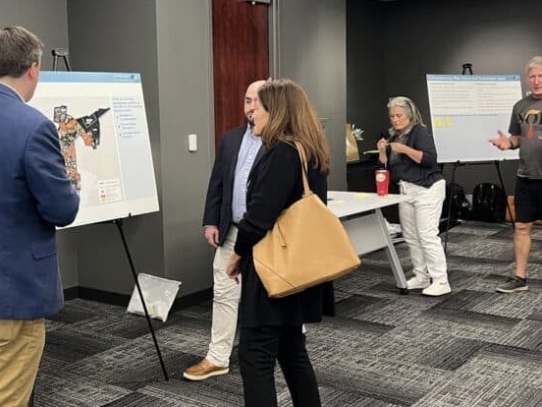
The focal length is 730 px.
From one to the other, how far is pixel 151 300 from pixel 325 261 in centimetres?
241

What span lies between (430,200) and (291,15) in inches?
76.0

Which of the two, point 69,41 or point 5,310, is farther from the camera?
point 69,41

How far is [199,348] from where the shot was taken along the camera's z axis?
12.8ft

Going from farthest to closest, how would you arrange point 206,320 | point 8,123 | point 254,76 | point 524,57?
point 524,57
point 254,76
point 206,320
point 8,123

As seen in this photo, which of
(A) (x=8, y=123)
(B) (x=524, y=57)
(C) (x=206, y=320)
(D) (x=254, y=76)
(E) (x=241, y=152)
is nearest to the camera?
(A) (x=8, y=123)

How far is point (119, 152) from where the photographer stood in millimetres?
3574

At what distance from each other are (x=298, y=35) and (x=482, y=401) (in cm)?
343

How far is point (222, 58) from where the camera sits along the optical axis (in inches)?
202

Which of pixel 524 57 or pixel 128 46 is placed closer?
pixel 128 46

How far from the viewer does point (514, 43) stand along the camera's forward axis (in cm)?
819

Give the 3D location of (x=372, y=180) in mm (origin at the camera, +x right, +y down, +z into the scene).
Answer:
(1033, -244, 7724)

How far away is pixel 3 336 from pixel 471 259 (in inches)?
189

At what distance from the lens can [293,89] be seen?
2.32 m

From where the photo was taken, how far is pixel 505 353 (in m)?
3.88

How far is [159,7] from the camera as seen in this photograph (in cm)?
446

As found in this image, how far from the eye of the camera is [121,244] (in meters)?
4.77

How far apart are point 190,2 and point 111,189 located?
1752 millimetres

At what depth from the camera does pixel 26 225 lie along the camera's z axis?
6.66ft

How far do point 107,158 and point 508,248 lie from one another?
4.22m

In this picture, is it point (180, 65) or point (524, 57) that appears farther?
point (524, 57)

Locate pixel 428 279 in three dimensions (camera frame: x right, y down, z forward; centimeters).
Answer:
(105, 51, 512)

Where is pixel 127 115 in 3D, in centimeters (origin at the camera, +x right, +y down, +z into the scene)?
(-73, -45, 366)
